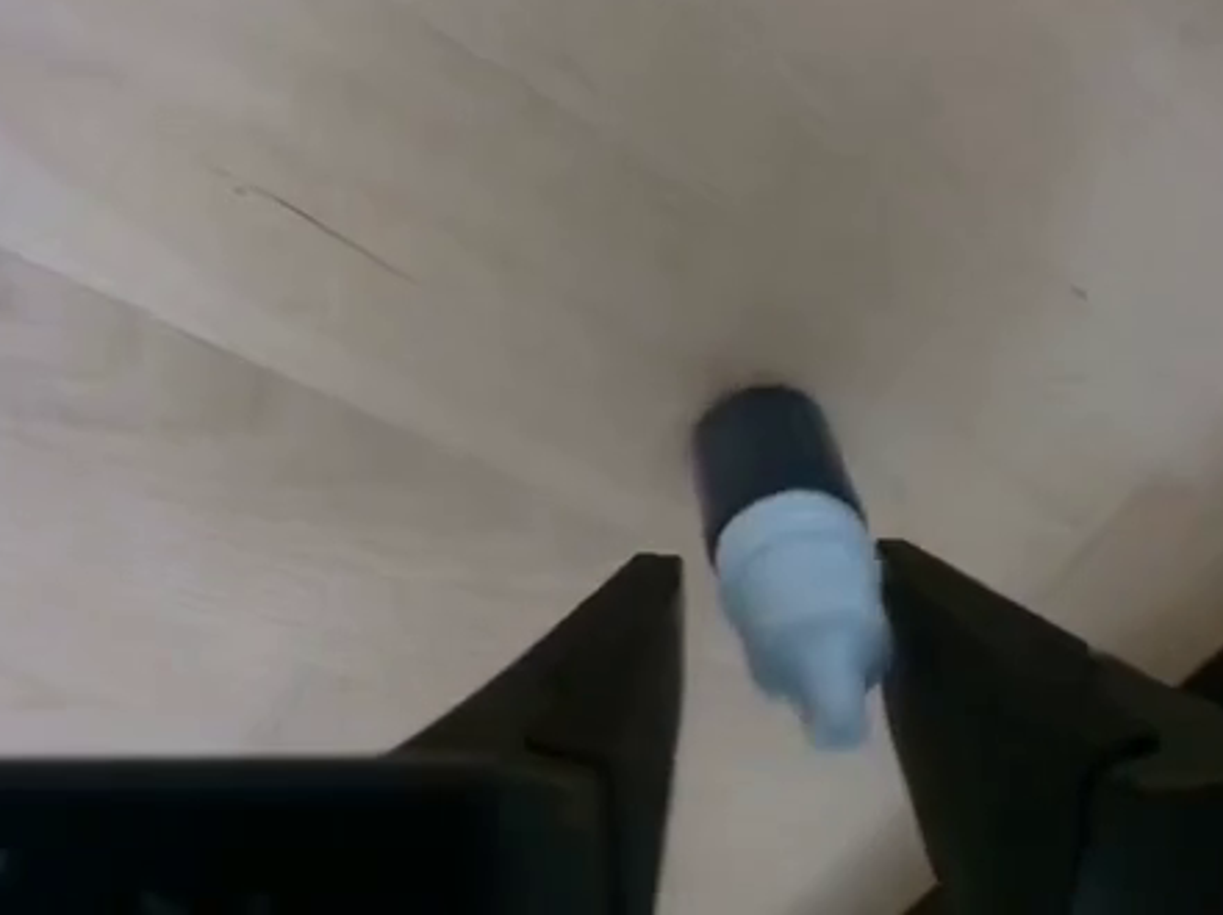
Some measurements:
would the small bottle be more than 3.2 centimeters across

nope

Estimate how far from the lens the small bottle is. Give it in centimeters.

10 centimeters

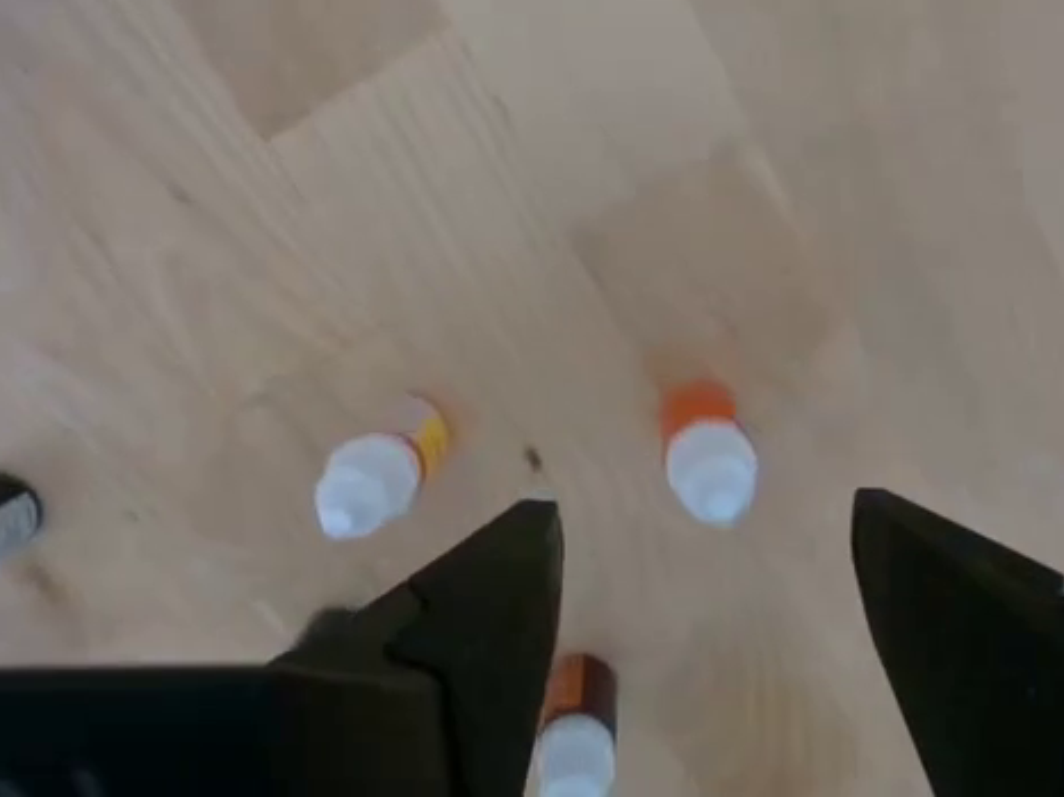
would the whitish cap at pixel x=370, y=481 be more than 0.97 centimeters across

yep

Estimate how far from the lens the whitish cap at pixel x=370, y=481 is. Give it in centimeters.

14 centimeters

